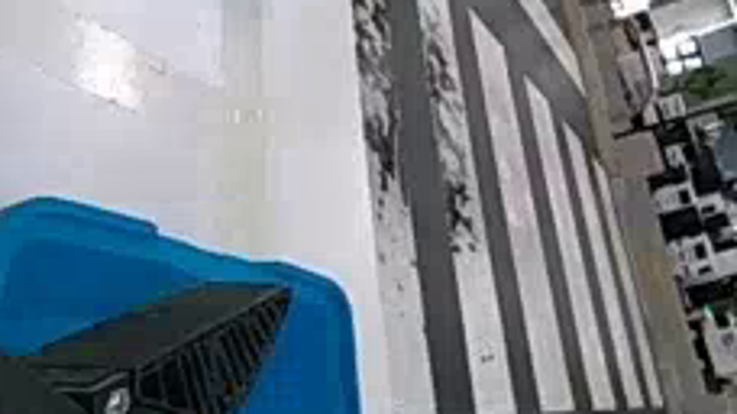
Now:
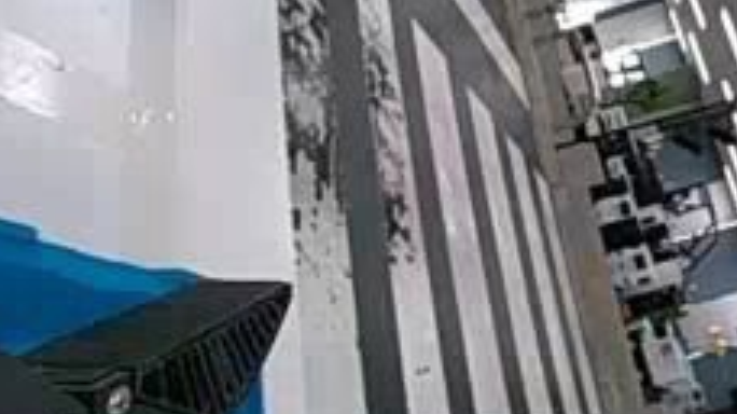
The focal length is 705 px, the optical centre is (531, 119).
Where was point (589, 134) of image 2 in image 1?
[647, 122]
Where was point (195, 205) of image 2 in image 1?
[285, 198]
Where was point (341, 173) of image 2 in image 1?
[404, 163]
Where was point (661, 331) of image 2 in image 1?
[722, 321]
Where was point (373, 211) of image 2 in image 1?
[436, 202]
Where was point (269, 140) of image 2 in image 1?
[346, 133]
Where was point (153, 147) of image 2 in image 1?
[246, 143]
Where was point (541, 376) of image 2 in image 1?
[603, 365]
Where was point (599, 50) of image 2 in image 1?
[656, 37]
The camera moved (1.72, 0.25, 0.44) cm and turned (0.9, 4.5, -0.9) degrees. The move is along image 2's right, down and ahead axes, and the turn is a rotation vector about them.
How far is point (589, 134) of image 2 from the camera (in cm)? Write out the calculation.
Match in image 1: (647, 122)
Lens distortion: small
With the camera's turn undone = (647, 122) rotated by (-0.9, -4.5, 0.9) degrees = (591, 134)
Parallax in x = 591 − 589 = 2 px, too small to triangulate
Depth by eye ≈ 779.7 cm
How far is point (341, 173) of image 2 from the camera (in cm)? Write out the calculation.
Match in image 1: (404, 163)
Lens distortion: small
With the camera's turn undone = (404, 163) rotated by (-0.9, -4.5, 0.9) degrees = (345, 173)
Parallax in x = 345 − 341 = 4 px, too small to triangulate
Depth by eye ≈ 254.6 cm
